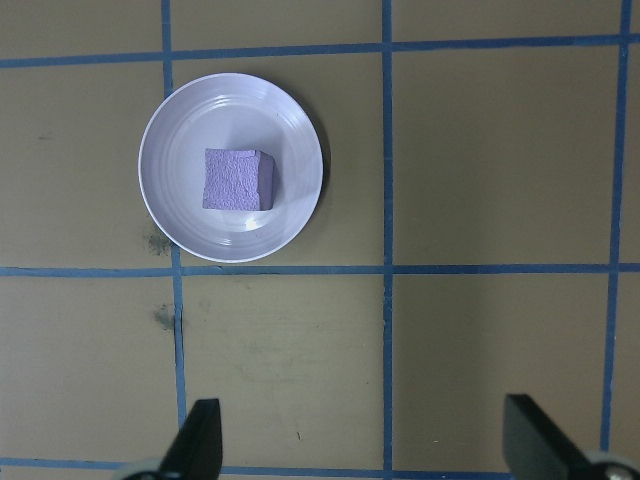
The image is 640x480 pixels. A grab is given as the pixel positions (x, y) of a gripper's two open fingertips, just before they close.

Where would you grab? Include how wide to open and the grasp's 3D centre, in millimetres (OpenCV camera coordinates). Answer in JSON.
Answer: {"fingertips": [[202, 179], [277, 182]], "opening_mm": 79, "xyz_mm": [-90, -59, 483]}

